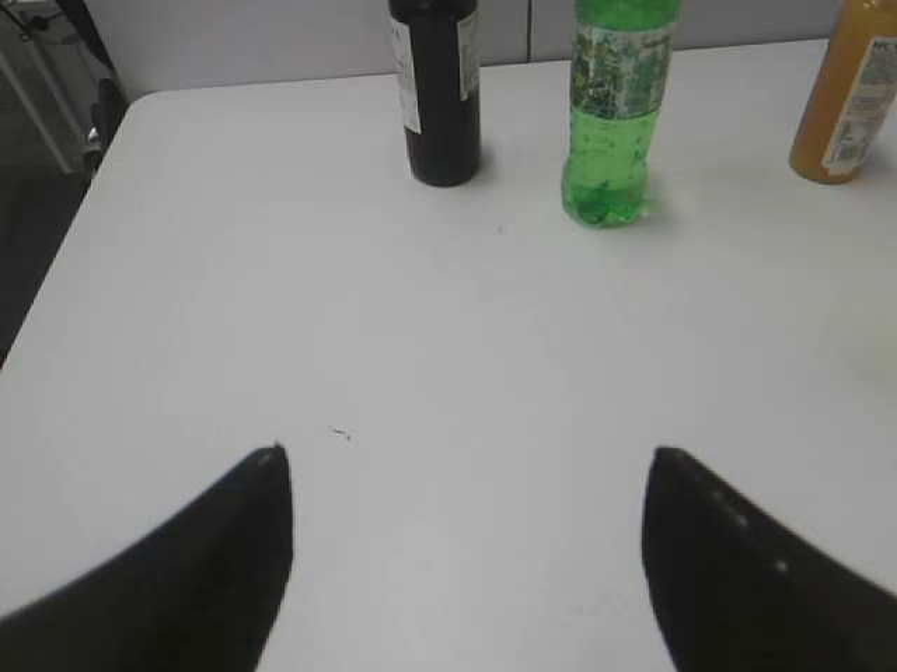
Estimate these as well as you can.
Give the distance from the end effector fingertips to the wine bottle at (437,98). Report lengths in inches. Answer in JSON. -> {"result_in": 15.4}
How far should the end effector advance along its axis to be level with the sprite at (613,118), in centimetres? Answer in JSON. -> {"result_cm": 33.2}
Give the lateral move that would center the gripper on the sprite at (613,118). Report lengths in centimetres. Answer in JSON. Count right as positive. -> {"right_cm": 9.2}
